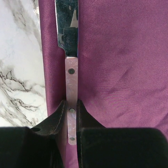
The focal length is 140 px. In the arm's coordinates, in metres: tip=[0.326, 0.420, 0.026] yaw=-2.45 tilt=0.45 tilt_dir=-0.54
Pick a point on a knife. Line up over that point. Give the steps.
Knife: pixel (71, 84)
Spot straight below the gripper: (73, 100)
Offset right in the image ~ 0.000 m
Offset up in the image ~ 0.025 m
Image right, in the arm's axes = (cos(yaw), sin(yaw)) = (cos(-2.45), sin(-2.45)) = (-0.770, -0.638)
Image up, in the arm's axes = (-sin(yaw), cos(yaw)) = (0.638, -0.770)
Move = offset right * image right + offset up * image up = 0.000 * (-0.770, -0.638) + 0.025 * (0.638, -0.770) = (0.016, -0.019) m
New position = tip + move = (0.326, 0.420) + (0.016, -0.019) = (0.342, 0.401) m
Distance to move = sqrt(0.016**2 + (-0.019)**2) = 0.025 m
Lined up already (within 0.02 m)? 0.025 >= 0.02, so no
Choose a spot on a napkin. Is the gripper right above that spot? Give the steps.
Napkin: pixel (123, 70)
Spot straight below the gripper: (73, 100)
Offset right in the image ~ 0.049 m
Offset up in the image ~ 0.039 m
Image right, in the arm's axes = (cos(yaw), sin(yaw)) = (cos(-2.45), sin(-2.45)) = (-0.770, -0.638)
Image up, in the arm's axes = (-sin(yaw), cos(yaw)) = (0.638, -0.770)
Move = offset right * image right + offset up * image up = 0.049 * (-0.770, -0.638) + 0.039 * (0.638, -0.770) = (-0.013, -0.061) m
New position = tip + move = (0.326, 0.420) + (-0.013, -0.061) = (0.313, 0.359) m
Distance to move = sqrt((-0.013)**2 + (-0.061)**2) = 0.062 m
Lined up (within 0.02 m)? 0.062 >= 0.02, so no
